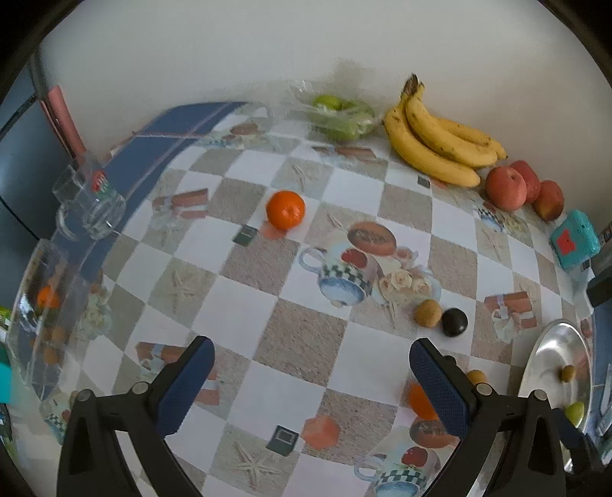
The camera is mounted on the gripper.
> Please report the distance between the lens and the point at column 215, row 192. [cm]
27.3 centimetres.
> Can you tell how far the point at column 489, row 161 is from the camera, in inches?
9.7 inches.
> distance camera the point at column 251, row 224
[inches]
9.9 inches.
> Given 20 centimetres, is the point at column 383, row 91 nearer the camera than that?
No.
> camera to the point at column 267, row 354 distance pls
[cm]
19.1 centimetres.
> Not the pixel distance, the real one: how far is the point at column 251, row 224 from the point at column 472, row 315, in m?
0.262 metres.
